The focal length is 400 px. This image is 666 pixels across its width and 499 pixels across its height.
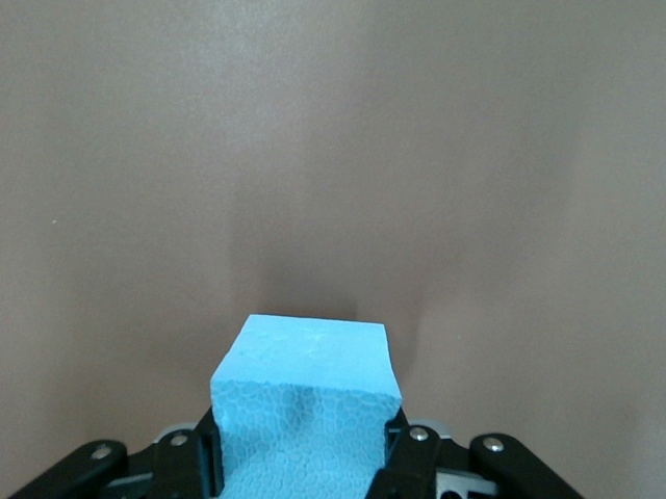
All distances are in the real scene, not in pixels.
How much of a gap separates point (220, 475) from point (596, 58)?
21.4 centimetres

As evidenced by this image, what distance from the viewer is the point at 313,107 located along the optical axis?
171 mm

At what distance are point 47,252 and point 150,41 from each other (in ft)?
0.340

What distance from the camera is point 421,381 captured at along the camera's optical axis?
0.632 ft

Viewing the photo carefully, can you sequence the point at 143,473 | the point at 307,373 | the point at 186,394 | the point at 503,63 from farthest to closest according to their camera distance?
the point at 186,394 → the point at 503,63 → the point at 307,373 → the point at 143,473

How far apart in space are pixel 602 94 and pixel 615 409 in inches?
5.88

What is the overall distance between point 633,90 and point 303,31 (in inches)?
5.60

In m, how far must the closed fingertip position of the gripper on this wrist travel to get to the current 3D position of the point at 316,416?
0.046

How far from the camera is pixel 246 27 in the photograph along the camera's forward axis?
0.541 ft

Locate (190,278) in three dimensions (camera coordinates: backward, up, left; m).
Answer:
(-0.183, -0.012, 0.066)

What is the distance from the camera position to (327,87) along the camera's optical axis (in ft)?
0.555

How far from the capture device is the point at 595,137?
0.569 ft

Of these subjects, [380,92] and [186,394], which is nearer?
[380,92]

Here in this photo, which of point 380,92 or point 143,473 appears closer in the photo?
point 143,473

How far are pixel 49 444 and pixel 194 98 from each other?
17.9 cm

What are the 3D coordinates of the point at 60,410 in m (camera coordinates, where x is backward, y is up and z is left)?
(-0.192, -0.077, 0.132)

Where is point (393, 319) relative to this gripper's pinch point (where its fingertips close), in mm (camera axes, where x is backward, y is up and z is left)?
(-23, 28, -38)

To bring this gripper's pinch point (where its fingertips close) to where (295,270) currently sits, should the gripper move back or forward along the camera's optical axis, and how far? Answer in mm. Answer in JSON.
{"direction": "forward", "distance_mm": 19}

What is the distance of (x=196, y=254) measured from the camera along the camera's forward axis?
181 mm

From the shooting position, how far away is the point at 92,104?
6.68 inches

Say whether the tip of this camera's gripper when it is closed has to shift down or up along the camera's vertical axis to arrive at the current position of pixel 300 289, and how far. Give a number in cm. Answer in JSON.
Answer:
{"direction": "up", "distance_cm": 4.2}

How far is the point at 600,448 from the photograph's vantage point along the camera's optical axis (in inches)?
7.87

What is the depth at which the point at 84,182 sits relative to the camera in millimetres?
175

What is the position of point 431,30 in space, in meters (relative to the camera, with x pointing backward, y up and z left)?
(-0.166, 0.092, -0.040)

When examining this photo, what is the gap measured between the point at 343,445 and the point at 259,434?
26 mm

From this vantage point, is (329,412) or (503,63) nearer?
(329,412)

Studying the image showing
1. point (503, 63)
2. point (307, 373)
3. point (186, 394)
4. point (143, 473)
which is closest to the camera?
point (143, 473)
